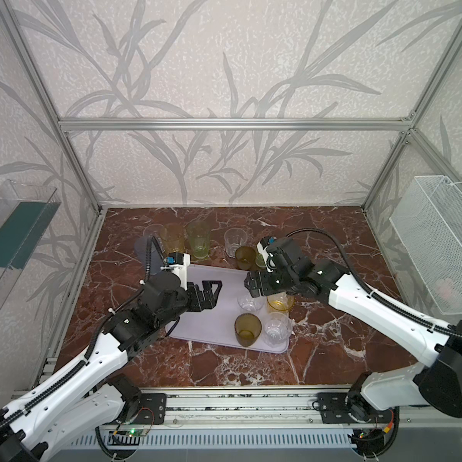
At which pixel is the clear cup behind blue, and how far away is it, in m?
(159, 230), 1.050 m
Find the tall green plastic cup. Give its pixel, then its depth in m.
(200, 250), 1.014 m
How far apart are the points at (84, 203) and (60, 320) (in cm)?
48.0
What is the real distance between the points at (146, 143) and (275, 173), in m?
0.517
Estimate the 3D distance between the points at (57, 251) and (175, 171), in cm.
52.3
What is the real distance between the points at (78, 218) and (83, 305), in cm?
37.6
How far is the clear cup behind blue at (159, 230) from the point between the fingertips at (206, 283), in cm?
37.0
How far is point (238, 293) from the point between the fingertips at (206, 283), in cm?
15.7
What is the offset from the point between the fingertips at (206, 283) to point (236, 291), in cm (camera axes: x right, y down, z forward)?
8.8, 4.6, 12.2
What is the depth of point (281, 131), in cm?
102.0
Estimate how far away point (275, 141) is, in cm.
104.7
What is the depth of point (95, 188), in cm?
120.3
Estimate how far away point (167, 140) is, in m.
1.040
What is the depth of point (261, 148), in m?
1.073
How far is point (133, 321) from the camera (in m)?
0.558
